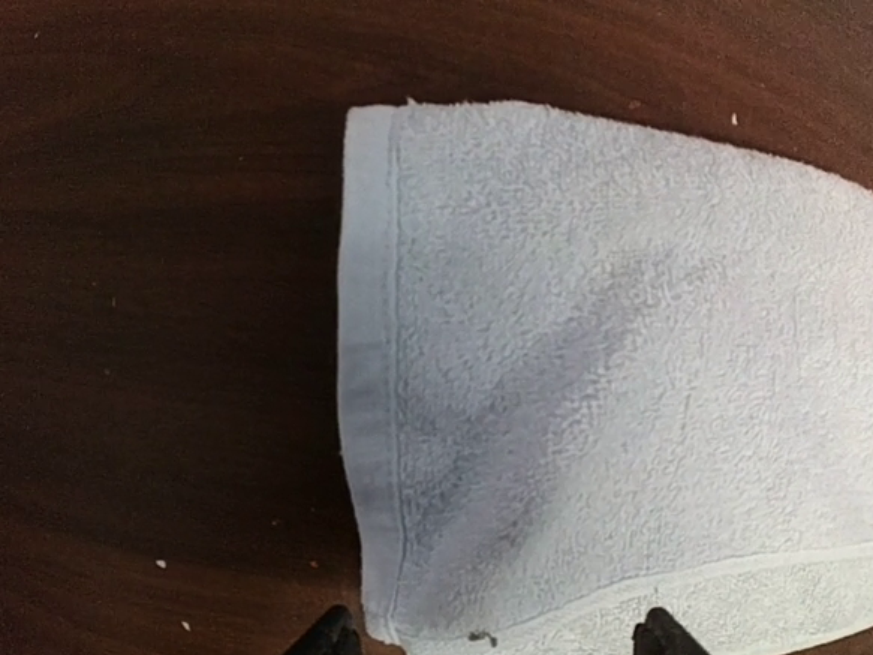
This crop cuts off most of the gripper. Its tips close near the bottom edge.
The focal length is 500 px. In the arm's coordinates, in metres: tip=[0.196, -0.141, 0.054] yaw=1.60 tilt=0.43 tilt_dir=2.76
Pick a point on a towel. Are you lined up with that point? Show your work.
Towel: pixel (650, 360)
Spot straight below the gripper: (472, 567)
Offset right in the picture: about 0.052 m
Offset up in the picture: about 0.056 m
Picture right, in the arm's axes = (cos(yaw), sin(yaw)) = (cos(1.60), sin(1.60)) = (-0.029, 1.000)
Picture up, in the arm's axes = (-sin(yaw), cos(yaw)) = (-1.000, -0.029)
Move = offset right * picture right + offset up * picture up = 0.052 * (-0.029, 1.000) + 0.056 * (-1.000, -0.029) = (-0.058, 0.050) m
Target = tip + move = (0.196, -0.141) + (-0.058, 0.050) = (0.138, -0.091) m
Distance to move = sqrt((-0.058)^2 + 0.050^2) = 0.077 m
Lined up (within 0.02 m)? 0.077 >= 0.02, so no
